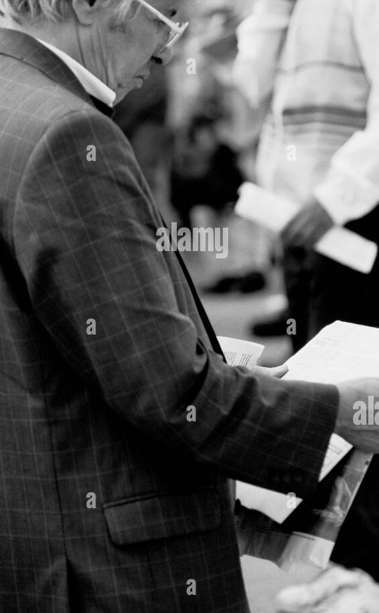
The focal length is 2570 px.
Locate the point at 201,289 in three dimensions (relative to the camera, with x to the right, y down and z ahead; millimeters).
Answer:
(71, -98, 14859)

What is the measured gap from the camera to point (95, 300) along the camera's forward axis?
10.7 ft

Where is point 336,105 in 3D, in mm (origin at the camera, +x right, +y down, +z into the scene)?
(376, -514, 6571)

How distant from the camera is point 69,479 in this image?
345 cm

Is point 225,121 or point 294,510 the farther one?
point 225,121

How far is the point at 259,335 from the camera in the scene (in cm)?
1266

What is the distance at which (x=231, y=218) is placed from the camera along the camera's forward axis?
54.4 ft

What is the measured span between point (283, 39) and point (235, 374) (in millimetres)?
3747

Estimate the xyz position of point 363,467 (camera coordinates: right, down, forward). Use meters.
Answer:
(0.25, 0.23, 3.73)

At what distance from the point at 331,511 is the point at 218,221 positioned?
1251 cm

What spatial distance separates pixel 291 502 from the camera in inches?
148

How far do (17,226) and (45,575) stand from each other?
0.53 metres

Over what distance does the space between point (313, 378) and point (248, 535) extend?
0.85 feet

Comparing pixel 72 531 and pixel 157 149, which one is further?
pixel 157 149

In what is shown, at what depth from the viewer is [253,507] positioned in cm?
386

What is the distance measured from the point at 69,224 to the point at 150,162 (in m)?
10.6

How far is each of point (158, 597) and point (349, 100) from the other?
3.22m

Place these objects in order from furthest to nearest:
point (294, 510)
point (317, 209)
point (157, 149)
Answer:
point (157, 149)
point (317, 209)
point (294, 510)

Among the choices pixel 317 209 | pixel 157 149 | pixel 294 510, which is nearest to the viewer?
pixel 294 510

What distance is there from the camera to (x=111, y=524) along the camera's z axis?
3.43 m

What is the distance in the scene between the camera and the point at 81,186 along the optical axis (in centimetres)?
325

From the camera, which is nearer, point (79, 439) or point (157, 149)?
point (79, 439)

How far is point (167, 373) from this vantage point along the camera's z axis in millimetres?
3308
